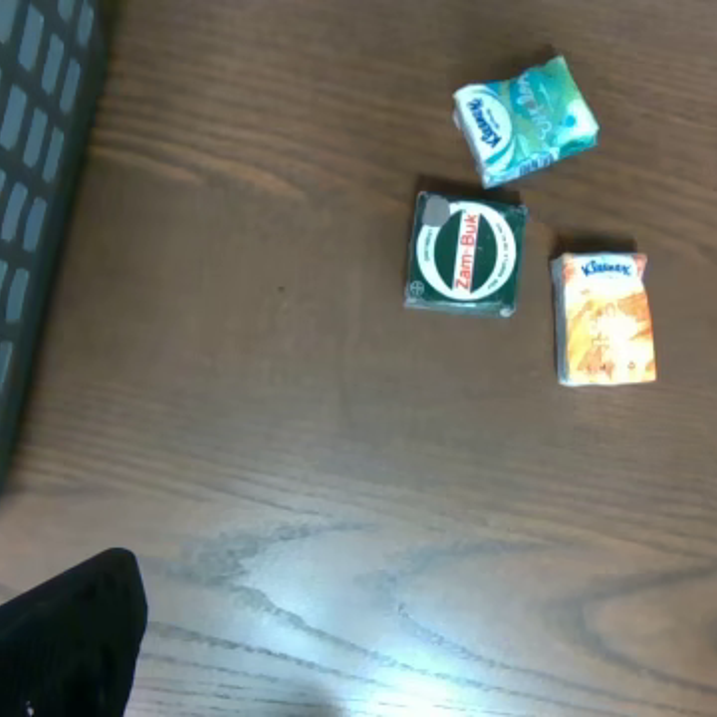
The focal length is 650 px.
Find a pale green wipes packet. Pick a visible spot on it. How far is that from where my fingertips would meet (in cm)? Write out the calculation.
Where the fingertips would meet: at (444, 588), depth: about 9.5 cm
Pale green wipes packet: at (522, 118), depth: about 35.7 cm
Ahead = object depth - fingertip depth = 35.7 - 9.5 = 26.2 cm
Right of the fingertips: about 4.0 cm
Down from the fingertips: about -16.7 cm
Total distance = sqrt(ahead^2 + right^2 + down^2) = sqrt(26.2^2 + 4.0^2 + (-16.7)^2) = 31.3 cm
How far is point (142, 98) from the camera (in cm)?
37.3
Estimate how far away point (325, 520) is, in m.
0.368
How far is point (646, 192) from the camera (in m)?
0.398
